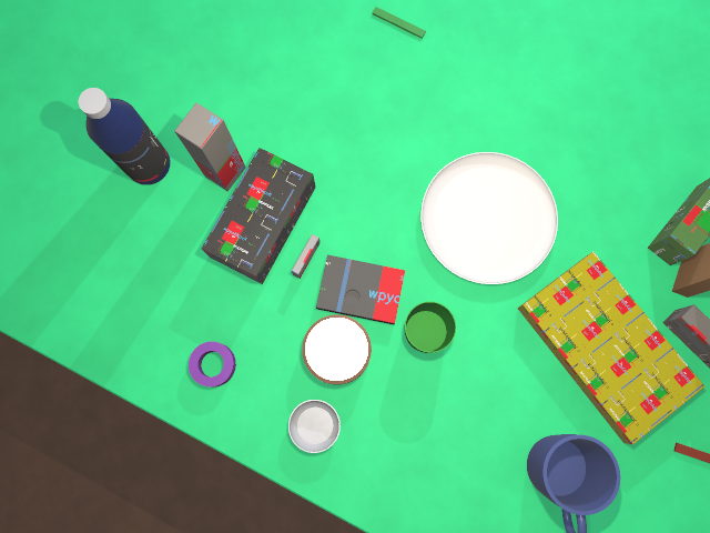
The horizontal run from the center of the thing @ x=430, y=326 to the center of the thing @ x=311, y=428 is 18.2 centimeters.
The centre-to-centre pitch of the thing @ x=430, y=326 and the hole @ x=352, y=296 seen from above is 10.3 centimeters.
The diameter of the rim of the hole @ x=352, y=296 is 1.9 centimeters.
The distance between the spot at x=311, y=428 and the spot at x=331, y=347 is 10.6 centimeters.
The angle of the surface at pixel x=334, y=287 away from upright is 90 degrees.
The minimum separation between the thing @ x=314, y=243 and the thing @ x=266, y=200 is 2.9 centimeters.
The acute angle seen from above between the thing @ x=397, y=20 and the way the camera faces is 61 degrees.
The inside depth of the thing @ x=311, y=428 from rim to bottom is 1.7 centimeters.
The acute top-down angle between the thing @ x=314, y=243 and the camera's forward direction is 29 degrees.
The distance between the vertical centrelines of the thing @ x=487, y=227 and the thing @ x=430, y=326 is 17.0 centimeters.
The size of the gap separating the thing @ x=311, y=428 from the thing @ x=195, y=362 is 9.0 centimeters.
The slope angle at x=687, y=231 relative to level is 0 degrees.
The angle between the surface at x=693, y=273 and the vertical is 0 degrees.
